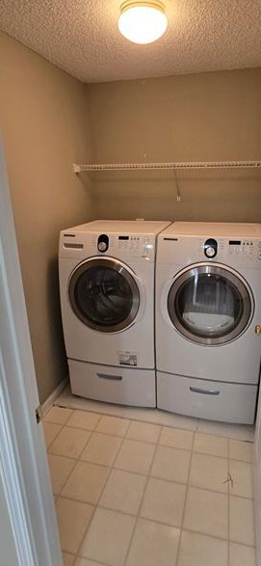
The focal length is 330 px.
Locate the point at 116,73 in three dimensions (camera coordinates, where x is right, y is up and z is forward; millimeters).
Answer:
(-101, 1484, 2252)

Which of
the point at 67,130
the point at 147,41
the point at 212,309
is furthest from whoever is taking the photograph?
the point at 67,130

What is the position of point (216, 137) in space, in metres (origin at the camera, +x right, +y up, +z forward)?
(0.63, 1.07, 2.32)

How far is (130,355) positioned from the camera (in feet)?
6.75

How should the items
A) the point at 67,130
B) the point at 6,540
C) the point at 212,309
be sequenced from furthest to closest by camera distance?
the point at 67,130
the point at 212,309
the point at 6,540

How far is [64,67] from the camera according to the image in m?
2.12

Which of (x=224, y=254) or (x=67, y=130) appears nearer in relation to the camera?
(x=224, y=254)

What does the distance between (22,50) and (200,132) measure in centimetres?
126

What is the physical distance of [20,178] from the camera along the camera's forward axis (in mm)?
1831

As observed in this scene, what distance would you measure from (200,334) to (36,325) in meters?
1.02

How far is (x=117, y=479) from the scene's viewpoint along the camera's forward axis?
173cm

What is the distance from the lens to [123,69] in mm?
2170

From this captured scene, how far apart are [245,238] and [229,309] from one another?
1.35 ft

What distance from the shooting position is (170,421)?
2101mm

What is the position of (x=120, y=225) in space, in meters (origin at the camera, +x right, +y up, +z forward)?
(-0.06, 0.39, 2.17)

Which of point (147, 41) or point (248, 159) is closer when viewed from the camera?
point (147, 41)

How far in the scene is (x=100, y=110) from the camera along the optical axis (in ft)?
8.28

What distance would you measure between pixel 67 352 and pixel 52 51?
184cm

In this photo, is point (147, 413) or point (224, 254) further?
point (147, 413)

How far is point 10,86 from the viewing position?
1.72 meters

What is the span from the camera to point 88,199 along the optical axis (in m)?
2.62

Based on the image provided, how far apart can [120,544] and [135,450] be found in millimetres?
489

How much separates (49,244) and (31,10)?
120 cm
